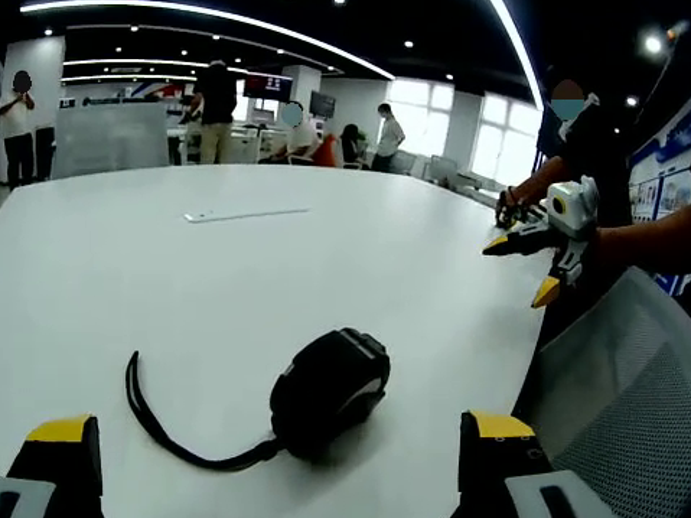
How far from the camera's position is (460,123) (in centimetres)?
528.9

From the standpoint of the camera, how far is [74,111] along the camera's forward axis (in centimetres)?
67.7

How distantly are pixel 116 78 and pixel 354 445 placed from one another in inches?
301.36

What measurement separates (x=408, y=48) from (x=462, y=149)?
2.127m

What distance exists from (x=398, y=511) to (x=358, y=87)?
753.8cm

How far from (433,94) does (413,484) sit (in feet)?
21.901

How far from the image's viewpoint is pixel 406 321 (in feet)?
1.265

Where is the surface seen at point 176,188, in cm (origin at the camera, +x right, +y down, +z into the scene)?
(-43.9, -19.3, 70.6)

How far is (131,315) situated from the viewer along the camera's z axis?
0.263m

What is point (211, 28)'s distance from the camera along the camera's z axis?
3820mm

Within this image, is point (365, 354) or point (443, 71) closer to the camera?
point (365, 354)

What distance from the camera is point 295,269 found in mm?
444

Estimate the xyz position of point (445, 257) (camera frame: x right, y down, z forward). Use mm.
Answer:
(221, -4, 652)

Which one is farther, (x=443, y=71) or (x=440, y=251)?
(x=443, y=71)

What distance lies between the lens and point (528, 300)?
552 millimetres

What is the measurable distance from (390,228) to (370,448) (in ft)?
1.924

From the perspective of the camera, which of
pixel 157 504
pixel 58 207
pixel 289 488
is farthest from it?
pixel 58 207

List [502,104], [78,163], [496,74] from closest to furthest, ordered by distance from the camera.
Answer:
[78,163] → [496,74] → [502,104]

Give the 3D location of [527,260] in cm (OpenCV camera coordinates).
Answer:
(57.2, 0.0, 83.5)

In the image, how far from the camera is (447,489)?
6.99 inches

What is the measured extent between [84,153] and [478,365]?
1.250 meters

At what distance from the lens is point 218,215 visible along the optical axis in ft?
1.889
